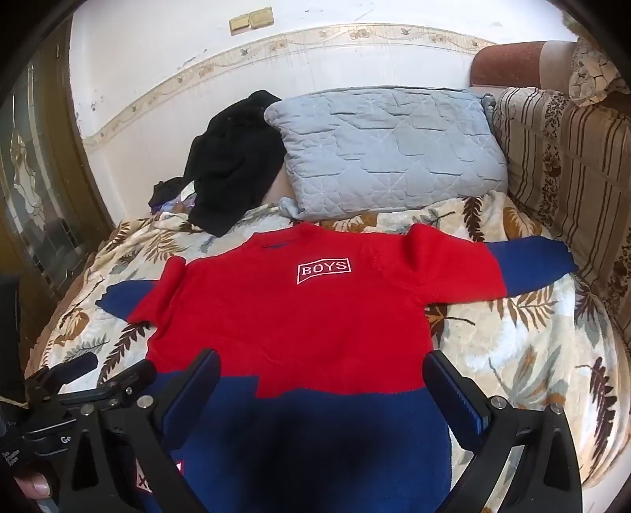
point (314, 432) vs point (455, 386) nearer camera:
point (455, 386)
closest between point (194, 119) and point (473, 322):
point (473, 322)
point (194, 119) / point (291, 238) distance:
80 cm
